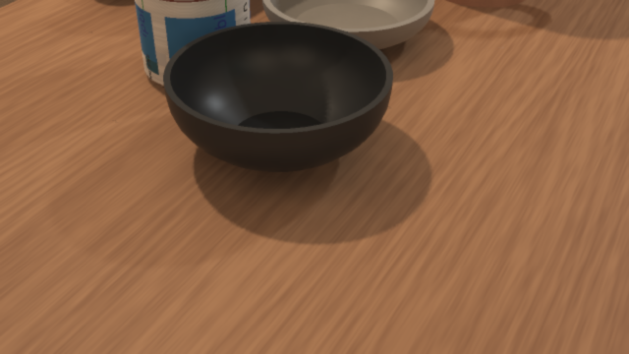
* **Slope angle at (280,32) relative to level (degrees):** 87
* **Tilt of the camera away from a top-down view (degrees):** 53
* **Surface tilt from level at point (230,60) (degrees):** 68
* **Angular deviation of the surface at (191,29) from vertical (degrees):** 0
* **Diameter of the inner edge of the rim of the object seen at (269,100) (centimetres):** 11
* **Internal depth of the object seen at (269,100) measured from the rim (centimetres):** 4
